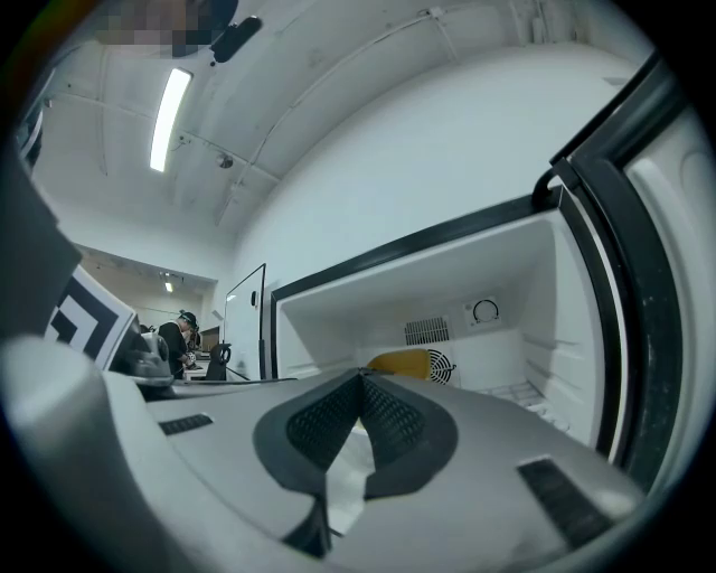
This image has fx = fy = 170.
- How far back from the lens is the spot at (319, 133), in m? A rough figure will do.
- 1.38 meters
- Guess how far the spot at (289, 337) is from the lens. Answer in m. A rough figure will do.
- 0.27 meters
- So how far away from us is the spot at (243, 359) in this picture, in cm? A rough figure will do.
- 120 centimeters
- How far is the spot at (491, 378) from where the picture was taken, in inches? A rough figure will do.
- 9 inches
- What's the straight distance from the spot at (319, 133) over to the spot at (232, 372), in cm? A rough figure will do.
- 262 centimeters
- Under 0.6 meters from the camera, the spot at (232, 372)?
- No
